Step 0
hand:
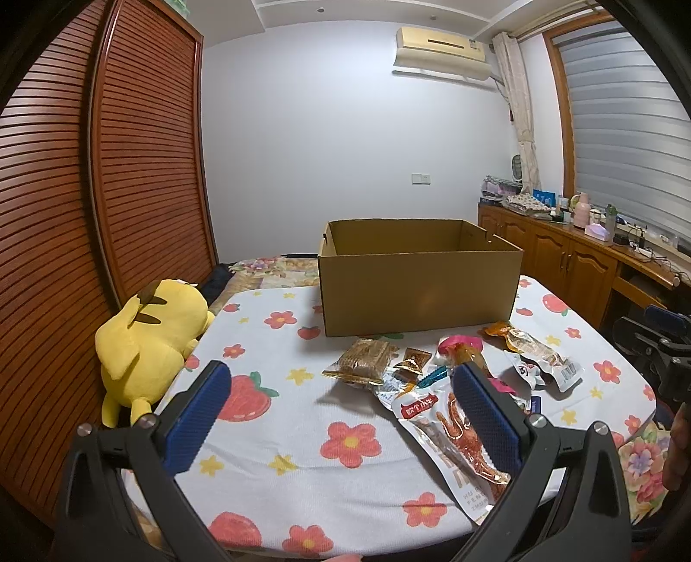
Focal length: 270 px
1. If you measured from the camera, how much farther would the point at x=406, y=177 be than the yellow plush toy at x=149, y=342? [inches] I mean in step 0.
61.0
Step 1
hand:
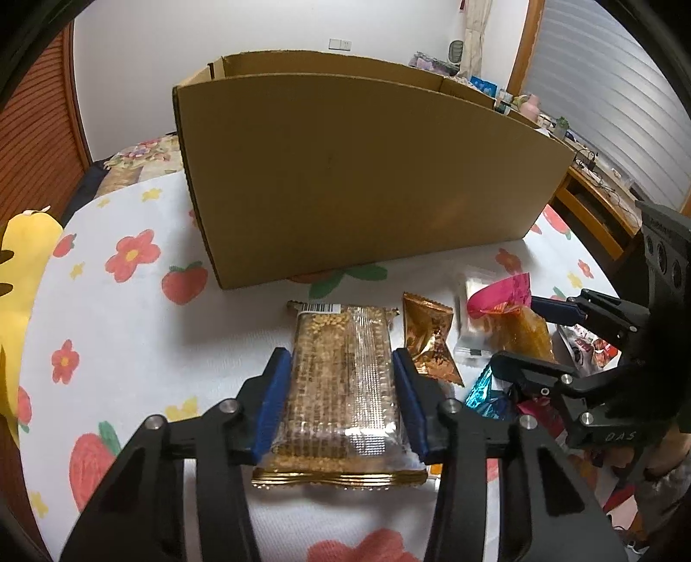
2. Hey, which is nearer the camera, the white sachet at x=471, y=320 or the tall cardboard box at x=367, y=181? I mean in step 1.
tall cardboard box
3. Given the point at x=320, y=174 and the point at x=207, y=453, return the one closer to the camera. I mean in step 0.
point at x=207, y=453
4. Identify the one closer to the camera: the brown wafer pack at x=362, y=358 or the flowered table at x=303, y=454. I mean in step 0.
flowered table
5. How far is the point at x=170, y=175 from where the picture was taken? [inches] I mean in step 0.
32.3
